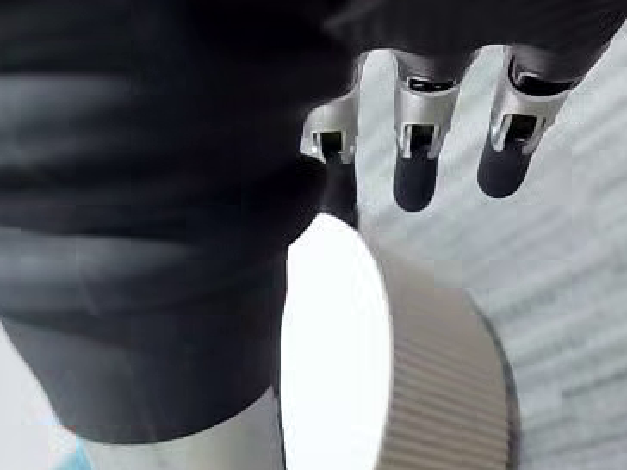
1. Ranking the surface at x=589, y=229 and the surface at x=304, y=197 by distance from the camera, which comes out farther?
The surface at x=589, y=229
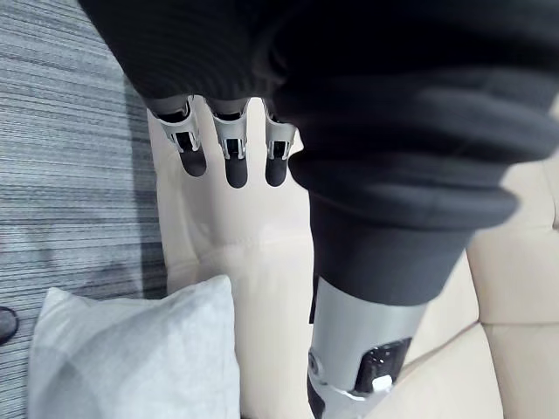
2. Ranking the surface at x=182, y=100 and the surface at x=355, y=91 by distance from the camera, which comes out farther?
The surface at x=182, y=100
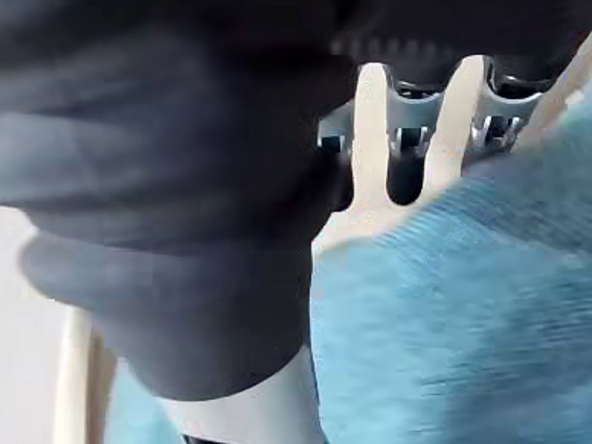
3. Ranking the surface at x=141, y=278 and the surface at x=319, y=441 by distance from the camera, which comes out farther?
The surface at x=319, y=441
